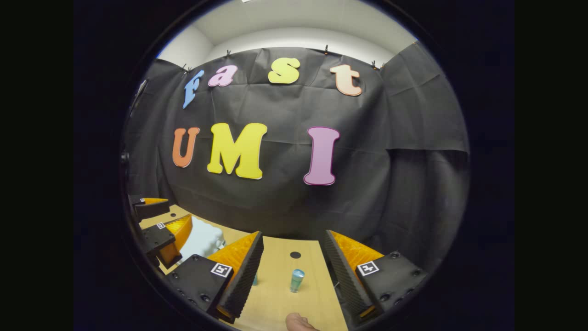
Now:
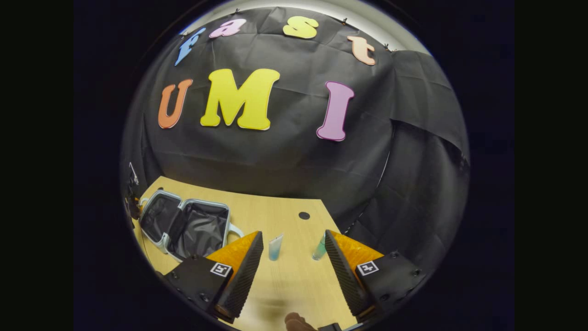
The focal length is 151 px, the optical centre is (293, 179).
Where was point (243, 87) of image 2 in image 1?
[238, 141]
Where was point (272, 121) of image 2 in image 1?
[263, 171]
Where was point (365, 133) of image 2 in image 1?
[359, 172]
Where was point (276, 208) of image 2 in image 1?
[271, 248]
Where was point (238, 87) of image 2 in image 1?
[234, 141]
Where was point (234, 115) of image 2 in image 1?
[233, 165]
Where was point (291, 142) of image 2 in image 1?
[283, 188]
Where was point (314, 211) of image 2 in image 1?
[307, 251]
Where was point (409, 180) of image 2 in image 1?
[410, 214]
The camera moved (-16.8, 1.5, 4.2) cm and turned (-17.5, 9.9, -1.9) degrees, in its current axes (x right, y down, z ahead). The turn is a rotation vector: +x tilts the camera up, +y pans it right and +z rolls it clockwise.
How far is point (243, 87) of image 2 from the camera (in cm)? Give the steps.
Match in image 1: (238, 141)
Lens distortion: too large to triangulate
Depth ≈ 52.4 cm
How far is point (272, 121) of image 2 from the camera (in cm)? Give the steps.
Match in image 1: (263, 171)
Lens distortion: too large to triangulate
Depth ≈ 61.4 cm
